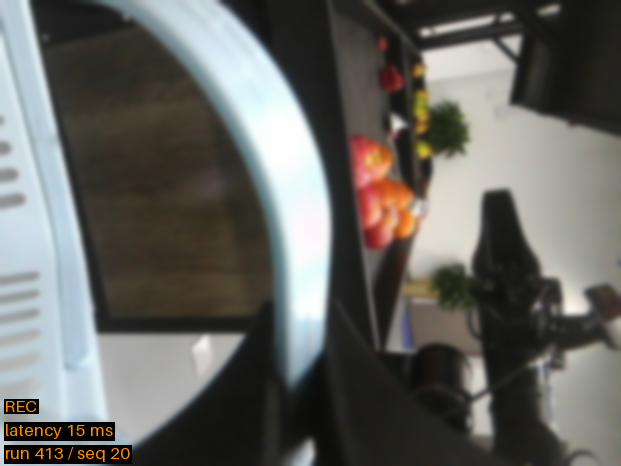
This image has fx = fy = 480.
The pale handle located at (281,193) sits 6.2 centimetres from the camera.
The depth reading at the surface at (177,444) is 6.2 centimetres.
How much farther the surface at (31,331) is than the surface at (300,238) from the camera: 19.2 centimetres.
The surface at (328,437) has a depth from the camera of 7.8 centimetres.
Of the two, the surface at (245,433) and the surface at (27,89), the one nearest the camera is the surface at (245,433).
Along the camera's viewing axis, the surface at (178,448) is 6.1 centimetres out.
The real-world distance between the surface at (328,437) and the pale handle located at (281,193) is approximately 4.3 centimetres.
